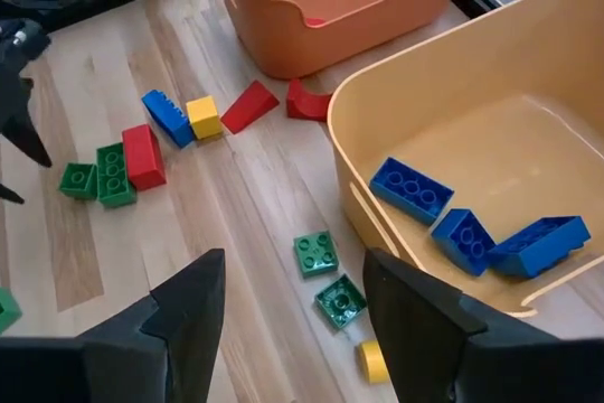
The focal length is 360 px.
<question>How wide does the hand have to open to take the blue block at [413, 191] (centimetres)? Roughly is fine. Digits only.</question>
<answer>4</answer>
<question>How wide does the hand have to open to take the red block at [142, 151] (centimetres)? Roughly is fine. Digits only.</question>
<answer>4</answer>
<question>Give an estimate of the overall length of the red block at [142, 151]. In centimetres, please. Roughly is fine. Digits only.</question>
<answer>7</answer>
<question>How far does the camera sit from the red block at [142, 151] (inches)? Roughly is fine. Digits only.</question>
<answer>14</answer>
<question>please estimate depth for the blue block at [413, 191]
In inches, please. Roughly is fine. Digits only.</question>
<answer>13</answer>
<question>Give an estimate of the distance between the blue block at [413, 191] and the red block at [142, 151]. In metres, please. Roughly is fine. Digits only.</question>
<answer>0.26</answer>
